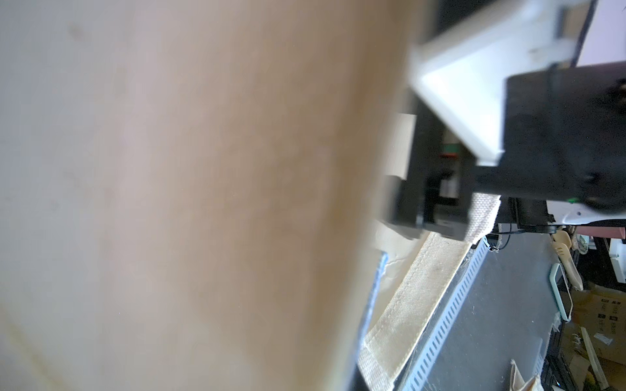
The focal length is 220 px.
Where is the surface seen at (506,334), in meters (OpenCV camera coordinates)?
(0.446, 0.321, 0.507)

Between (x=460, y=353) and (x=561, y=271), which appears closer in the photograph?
(x=460, y=353)

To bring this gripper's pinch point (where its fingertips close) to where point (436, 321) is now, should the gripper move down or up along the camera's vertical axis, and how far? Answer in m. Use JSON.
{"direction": "down", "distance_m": 0.176}

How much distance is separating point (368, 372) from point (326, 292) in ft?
0.180

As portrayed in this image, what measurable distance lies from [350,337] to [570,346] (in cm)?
93.3

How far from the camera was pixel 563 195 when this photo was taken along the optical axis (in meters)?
0.094

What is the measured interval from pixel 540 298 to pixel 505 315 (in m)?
0.203

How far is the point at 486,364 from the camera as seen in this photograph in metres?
0.459

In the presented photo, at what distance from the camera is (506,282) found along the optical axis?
0.535 meters

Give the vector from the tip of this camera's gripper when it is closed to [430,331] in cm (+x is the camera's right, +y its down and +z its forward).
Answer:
(20.5, 18.7, 29.0)

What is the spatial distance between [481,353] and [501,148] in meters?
0.560

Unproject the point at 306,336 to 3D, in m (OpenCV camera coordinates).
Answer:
(-0.002, 0.045, 0.071)

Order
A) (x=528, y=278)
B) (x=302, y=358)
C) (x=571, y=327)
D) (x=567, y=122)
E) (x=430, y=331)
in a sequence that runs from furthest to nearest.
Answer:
1. (x=571, y=327)
2. (x=528, y=278)
3. (x=430, y=331)
4. (x=567, y=122)
5. (x=302, y=358)

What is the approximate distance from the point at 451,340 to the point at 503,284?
0.237m

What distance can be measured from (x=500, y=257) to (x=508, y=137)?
60.1 cm

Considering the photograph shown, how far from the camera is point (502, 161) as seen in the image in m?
0.097

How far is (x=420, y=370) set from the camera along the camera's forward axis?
1.200 feet

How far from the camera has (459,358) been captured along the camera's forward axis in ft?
1.377

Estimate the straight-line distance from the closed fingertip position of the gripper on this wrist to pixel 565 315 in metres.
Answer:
1.009

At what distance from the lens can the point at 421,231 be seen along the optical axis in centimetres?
9.5

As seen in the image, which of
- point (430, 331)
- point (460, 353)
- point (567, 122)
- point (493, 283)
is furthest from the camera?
point (493, 283)

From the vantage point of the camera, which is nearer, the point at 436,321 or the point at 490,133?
the point at 490,133

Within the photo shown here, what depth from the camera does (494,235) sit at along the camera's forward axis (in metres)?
0.521

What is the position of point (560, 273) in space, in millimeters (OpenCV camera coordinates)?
(782, 255, 692)

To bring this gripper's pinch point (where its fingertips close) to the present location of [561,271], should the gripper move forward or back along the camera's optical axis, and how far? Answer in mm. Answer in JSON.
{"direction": "forward", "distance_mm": 602}

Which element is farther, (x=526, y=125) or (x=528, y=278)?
(x=528, y=278)

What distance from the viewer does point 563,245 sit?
69.9 centimetres
